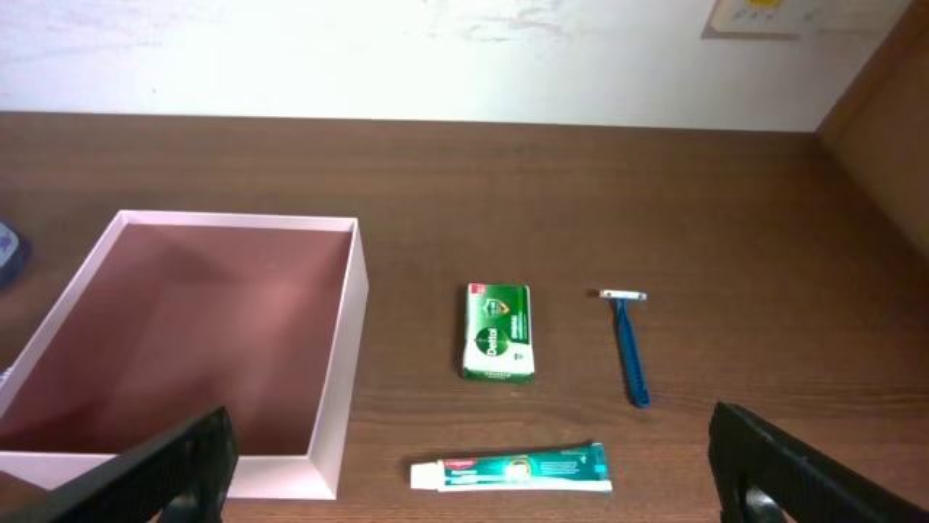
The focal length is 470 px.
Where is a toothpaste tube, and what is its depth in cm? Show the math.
Position in the image: (572, 469)
Opposite edges: (411, 467), (607, 467)
Apparent size = 607 - 411 = 196 px
True size ≈ 14.6 cm
Depth = focal length · true size / apparent size = 470 · 14.6 / 196 = 35.0 cm
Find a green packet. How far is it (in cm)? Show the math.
Position in the image: (498, 321)
Opposite edges: (466, 331), (529, 334)
Apparent size = √((529 - 466)² + (334 - 331)²) = 63 px
True size ≈ 5.4 cm
Depth = focal length · true size / apparent size = 470 · 5.4 / 63 = 40.3 cm
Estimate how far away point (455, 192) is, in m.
0.551
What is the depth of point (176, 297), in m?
0.432
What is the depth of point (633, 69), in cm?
59.9
